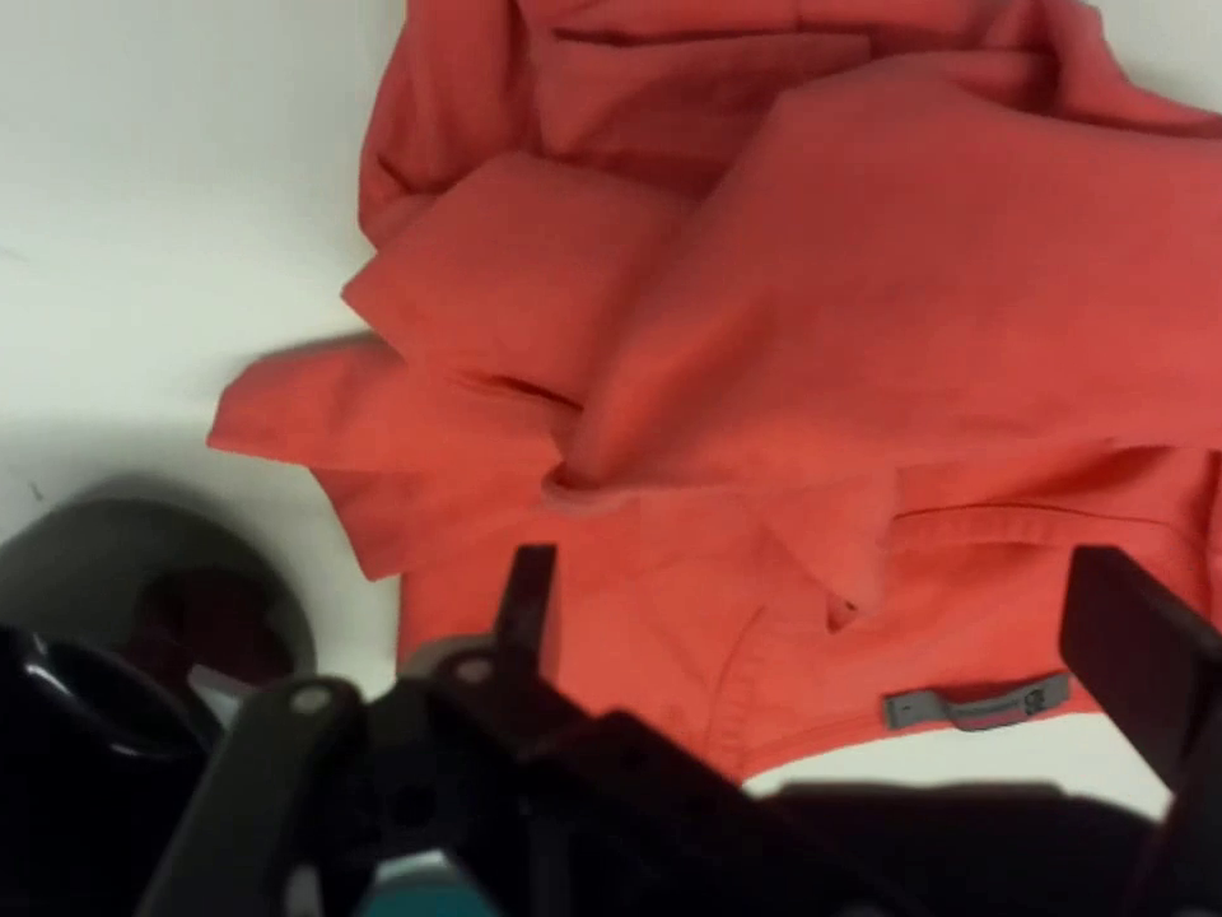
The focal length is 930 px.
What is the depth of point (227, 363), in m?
0.290
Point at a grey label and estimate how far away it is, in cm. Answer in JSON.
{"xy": [976, 712], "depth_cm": 33.6}
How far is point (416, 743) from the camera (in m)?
0.112
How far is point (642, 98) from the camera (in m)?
0.251
